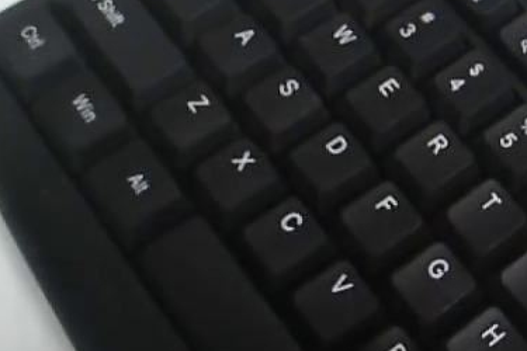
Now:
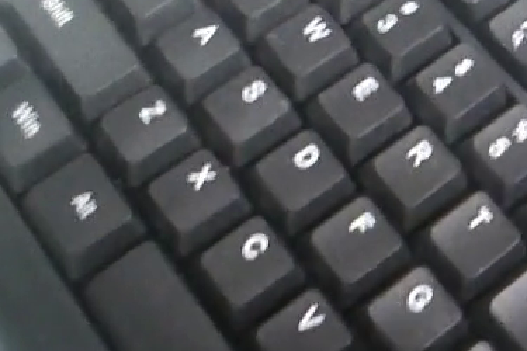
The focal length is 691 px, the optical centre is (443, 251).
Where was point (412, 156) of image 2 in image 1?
[431, 146]
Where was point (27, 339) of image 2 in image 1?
[84, 302]
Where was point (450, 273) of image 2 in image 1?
[464, 248]
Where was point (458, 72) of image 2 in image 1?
[472, 74]
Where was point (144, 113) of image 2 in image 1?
[190, 104]
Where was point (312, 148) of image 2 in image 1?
[341, 138]
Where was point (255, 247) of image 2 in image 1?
[291, 223]
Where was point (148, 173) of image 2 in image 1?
[194, 157]
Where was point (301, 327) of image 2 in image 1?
[333, 293]
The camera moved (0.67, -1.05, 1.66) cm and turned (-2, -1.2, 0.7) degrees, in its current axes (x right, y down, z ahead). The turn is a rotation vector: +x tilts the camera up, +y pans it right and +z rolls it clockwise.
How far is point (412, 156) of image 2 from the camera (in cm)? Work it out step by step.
Same point in image 1: (431, 146)
Lens distortion: small
Corrected for the turn = (431, 146) rotated by (2, 1.2, -0.7) degrees = (444, 121)
Parallax in y = 121 - 156 = -35 px
Pixels from centre = 121 - 251 = -130 px
Depth = (focal length · move down - pixels from centre · move ahead) / parallax = (691 · (-1.05) - (-130) · 1.66) / (-35) = (-725.55 - (-215.8)) / (-35) = -509.75 / (-35) = 14.6 cm
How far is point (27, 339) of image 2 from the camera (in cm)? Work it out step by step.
Same point in image 1: (84, 302)
Lens distortion: too large to triangulate
Depth by eye ≈ 13.5 cm
